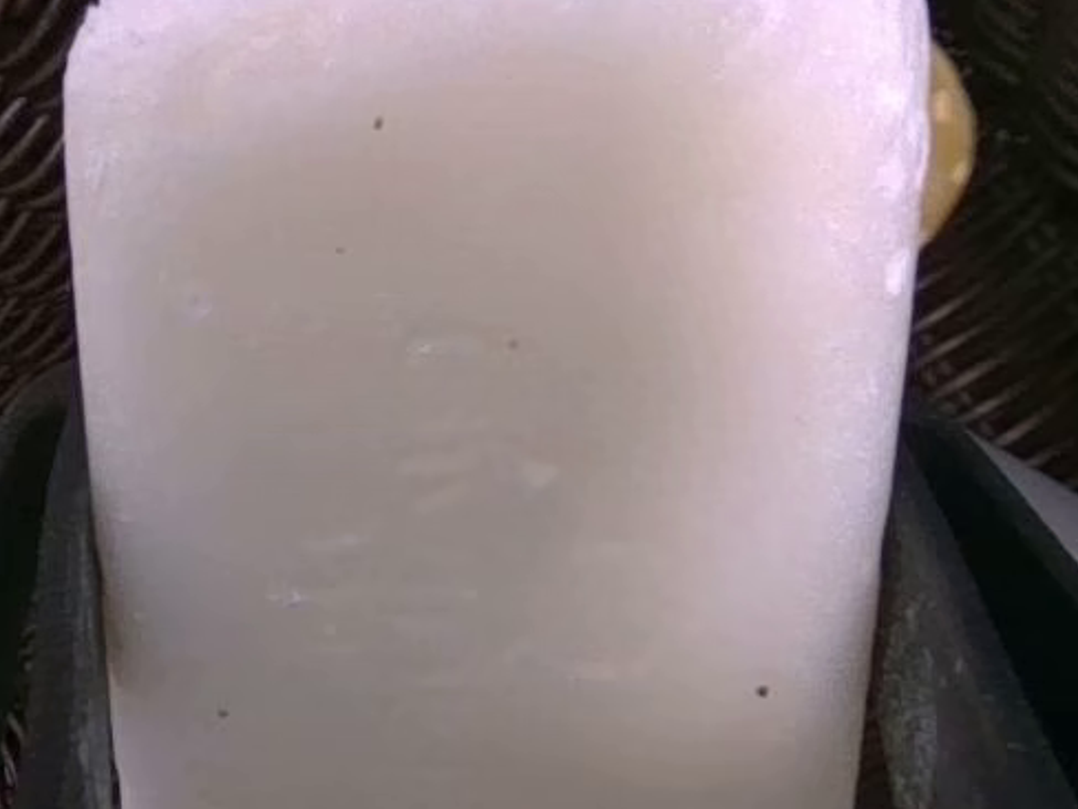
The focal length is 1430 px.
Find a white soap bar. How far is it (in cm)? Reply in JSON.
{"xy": [493, 182], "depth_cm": 10.3}
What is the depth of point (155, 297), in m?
0.108
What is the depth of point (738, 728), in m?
0.115
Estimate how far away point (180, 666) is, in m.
0.118
